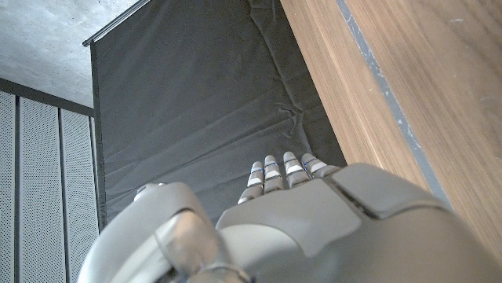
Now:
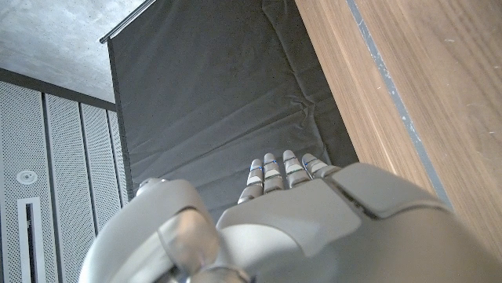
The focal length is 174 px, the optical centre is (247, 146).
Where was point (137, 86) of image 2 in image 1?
[118, 91]
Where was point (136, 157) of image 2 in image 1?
[112, 166]
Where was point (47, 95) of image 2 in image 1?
[22, 99]
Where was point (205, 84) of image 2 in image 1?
[190, 89]
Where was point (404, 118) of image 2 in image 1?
[400, 122]
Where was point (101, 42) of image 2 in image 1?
[84, 45]
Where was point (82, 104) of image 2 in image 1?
[62, 109]
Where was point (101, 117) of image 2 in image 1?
[82, 124]
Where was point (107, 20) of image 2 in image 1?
[91, 23]
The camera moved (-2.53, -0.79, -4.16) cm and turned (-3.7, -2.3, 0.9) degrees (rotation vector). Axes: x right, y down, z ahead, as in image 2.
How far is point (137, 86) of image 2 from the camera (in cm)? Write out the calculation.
In image 1: (118, 91)
Lens distortion: small, but non-square pixels can throw off triangulation
Depth ~ 80.0 cm
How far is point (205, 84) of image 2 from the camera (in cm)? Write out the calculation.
In image 1: (190, 89)
Lens distortion: small, but non-square pixels can throw off triangulation
Depth ~ 68.0 cm
